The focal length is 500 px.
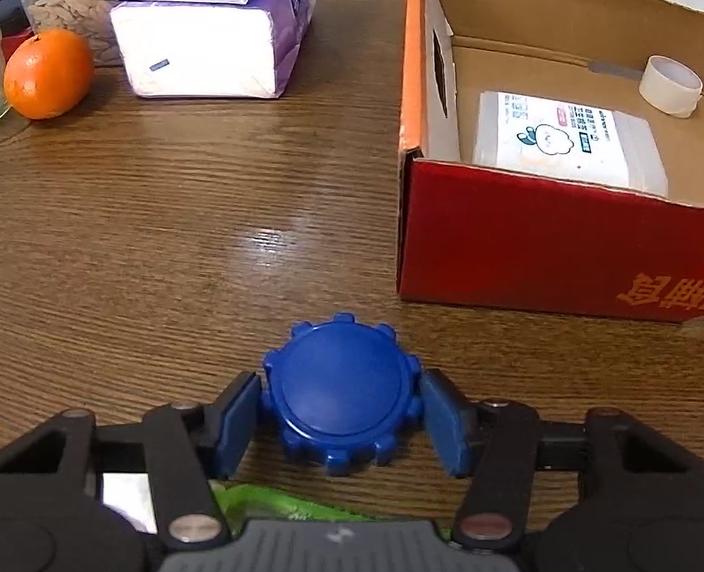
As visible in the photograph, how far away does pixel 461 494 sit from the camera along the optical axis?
150 millimetres

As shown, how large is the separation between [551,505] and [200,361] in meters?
0.13

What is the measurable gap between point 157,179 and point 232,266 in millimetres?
75

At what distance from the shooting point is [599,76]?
304mm

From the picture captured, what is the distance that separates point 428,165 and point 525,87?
200 millimetres

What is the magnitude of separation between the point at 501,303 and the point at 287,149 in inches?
5.32

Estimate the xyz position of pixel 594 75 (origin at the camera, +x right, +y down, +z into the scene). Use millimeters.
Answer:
(175, -149, 304)

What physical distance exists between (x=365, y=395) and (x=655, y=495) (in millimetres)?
93

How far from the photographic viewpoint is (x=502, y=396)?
0.558 ft

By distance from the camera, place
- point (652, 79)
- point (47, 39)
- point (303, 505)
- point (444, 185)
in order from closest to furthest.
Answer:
point (303, 505) → point (444, 185) → point (47, 39) → point (652, 79)

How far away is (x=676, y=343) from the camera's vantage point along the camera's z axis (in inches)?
7.09

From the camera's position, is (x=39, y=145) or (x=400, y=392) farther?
(x=39, y=145)

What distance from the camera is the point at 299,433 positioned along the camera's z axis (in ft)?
0.46

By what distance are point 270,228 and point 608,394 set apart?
15.7 centimetres

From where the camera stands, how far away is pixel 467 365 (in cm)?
17.8

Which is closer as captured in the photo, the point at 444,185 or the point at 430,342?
the point at 444,185

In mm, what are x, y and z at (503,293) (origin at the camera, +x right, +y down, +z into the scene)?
(57, 3, 181)

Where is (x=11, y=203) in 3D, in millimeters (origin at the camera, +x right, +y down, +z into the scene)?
(-191, -44, 230)

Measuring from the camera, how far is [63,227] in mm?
218

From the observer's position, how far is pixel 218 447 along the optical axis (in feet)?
0.32

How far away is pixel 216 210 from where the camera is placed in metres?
0.22

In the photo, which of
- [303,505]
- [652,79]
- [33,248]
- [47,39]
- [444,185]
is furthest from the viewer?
[652,79]

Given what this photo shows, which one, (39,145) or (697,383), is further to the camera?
(39,145)
